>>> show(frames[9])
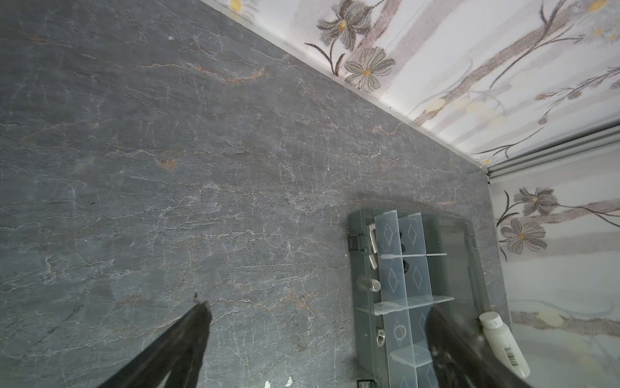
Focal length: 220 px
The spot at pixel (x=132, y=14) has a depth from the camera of 29.2 cm.
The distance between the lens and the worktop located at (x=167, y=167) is 27.0 cm.
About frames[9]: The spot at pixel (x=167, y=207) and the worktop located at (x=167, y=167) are 4.7 cm apart.
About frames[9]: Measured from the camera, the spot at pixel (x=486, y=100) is 52.3 cm away.
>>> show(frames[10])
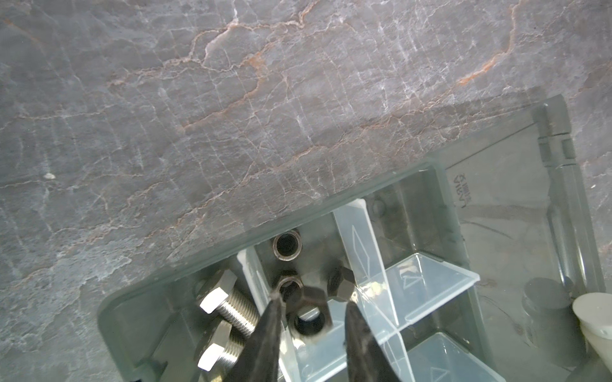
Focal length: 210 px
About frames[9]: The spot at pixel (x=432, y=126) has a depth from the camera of 60.7 cm.
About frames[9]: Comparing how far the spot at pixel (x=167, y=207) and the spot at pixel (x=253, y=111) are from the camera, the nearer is the spot at pixel (x=167, y=207).
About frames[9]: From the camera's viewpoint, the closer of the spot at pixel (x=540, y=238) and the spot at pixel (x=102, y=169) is the spot at pixel (x=102, y=169).
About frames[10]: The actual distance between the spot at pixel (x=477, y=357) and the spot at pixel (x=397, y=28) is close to 24.4 cm.
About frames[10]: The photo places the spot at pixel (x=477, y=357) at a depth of 15.4 cm.
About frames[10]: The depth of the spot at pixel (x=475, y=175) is 19.7 cm.
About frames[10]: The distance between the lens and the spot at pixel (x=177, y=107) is 13.6 cm.
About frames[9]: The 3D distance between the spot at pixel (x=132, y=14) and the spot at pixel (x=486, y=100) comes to 70.0 cm.
